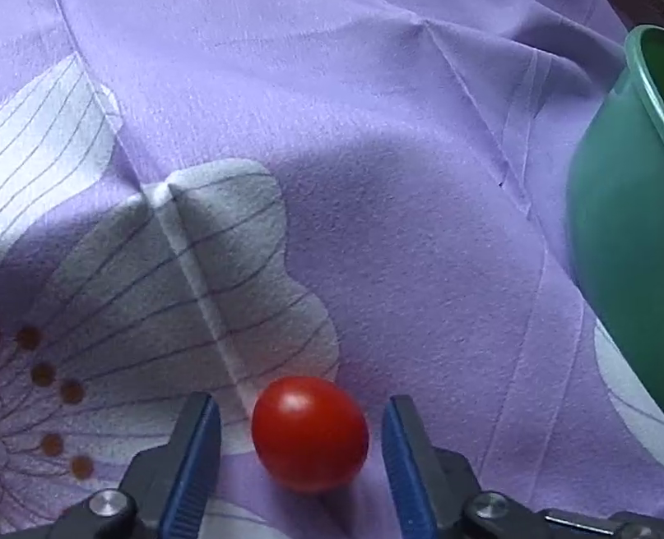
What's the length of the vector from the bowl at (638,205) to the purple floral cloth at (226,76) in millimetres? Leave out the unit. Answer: 142
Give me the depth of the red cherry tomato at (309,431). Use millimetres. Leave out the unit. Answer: 105
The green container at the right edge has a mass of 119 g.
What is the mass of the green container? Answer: The green container has a mass of 119 g.
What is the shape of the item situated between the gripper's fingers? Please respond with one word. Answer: Round
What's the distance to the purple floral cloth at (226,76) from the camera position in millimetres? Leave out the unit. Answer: 167
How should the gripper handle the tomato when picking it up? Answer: The gripper should close slowly and apply only light pressure so that the tomato is not crushed.
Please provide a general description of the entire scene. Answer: A small red tomato rests on a purple cloth printed with large pale flowers, between the two open fingers of a gripper. Part of a green container is visible at the right edge of the photo.
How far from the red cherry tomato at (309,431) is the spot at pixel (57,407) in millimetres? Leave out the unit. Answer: 59
